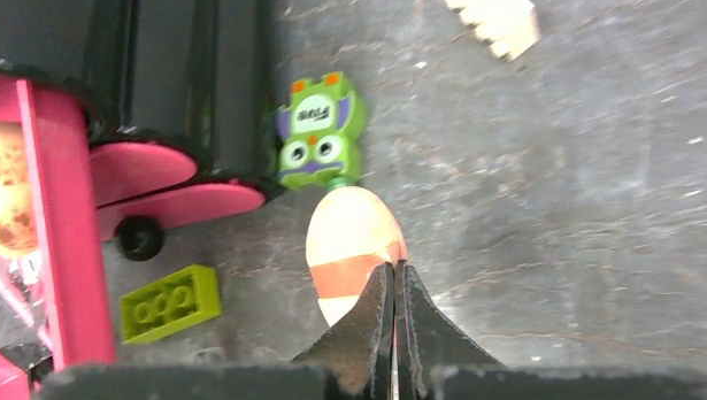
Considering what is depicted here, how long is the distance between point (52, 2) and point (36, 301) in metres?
0.124

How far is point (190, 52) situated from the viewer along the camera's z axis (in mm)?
268

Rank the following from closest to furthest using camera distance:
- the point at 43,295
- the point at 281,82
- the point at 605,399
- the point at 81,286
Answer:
1. the point at 605,399
2. the point at 81,286
3. the point at 43,295
4. the point at 281,82

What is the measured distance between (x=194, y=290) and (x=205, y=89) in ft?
0.427

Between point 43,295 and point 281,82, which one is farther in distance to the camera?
point 281,82

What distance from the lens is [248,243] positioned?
0.335 metres

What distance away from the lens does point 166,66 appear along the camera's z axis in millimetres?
252

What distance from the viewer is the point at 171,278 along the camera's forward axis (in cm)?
32.8

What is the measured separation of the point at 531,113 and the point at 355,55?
0.127 m

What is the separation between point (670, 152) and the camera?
234mm

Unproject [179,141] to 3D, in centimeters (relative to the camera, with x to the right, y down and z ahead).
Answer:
(-8.1, -2.7, 24.6)

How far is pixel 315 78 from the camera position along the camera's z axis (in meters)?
0.348

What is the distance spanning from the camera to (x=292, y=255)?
318mm

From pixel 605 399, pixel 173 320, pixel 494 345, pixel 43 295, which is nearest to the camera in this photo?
pixel 605 399

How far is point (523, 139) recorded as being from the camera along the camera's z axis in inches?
10.66

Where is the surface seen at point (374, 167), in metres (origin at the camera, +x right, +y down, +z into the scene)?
(0.014, -0.020, 0.309)

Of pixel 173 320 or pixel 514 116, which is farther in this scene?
pixel 173 320

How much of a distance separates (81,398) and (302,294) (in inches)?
10.87

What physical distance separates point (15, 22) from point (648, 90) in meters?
0.280

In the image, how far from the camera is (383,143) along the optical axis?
1.019ft

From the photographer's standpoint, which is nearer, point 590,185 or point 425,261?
point 590,185

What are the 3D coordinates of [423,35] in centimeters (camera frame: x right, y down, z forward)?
(4.6, -10.5, 31.9)

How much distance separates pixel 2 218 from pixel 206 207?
0.409 feet
